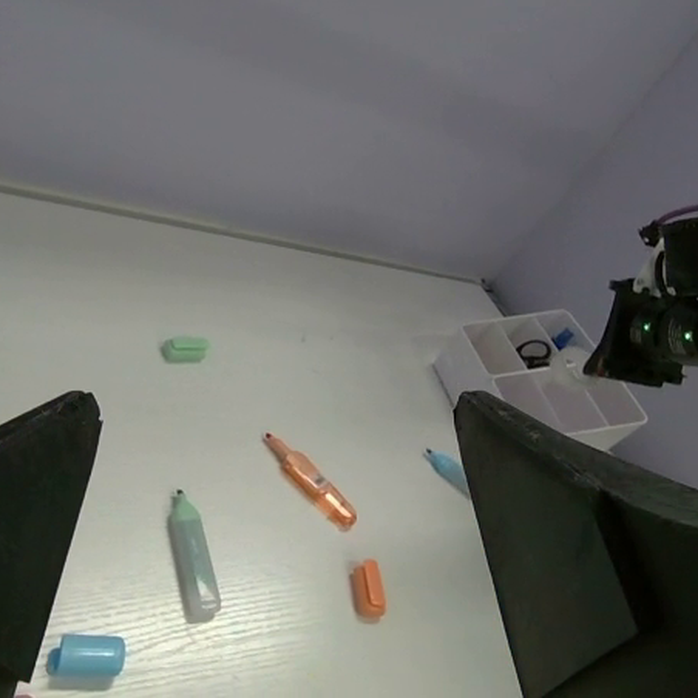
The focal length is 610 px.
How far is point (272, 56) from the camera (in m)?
0.706
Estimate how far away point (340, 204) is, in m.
0.903
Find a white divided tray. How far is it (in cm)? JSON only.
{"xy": [601, 413], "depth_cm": 69.6}
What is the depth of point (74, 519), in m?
0.136
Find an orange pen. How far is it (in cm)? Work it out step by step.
Position in the image: (297, 465)
Endpoints: (267, 434), (351, 524)
Size in pixels = √((351 - 267)² + (524 - 434)²) = 123 px
Actual size ≈ 11.6 cm
Distance from the camera = focal length × actual size / size in pixels = 610 × 11.6 / 123 = 57.5 cm
